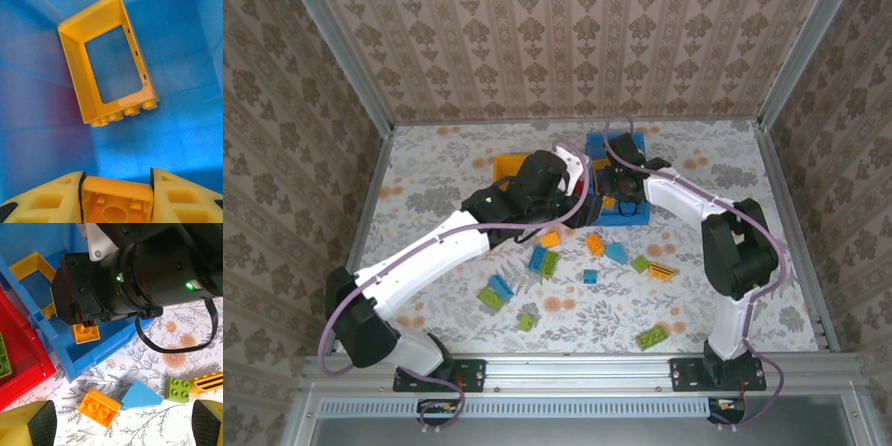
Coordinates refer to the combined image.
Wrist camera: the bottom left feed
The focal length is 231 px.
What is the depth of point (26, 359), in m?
0.338
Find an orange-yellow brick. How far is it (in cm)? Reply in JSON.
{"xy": [85, 332], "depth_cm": 27.0}
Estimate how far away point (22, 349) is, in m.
0.343
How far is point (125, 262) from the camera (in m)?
0.166
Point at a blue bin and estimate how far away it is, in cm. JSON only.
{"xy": [23, 234], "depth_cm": 35.4}
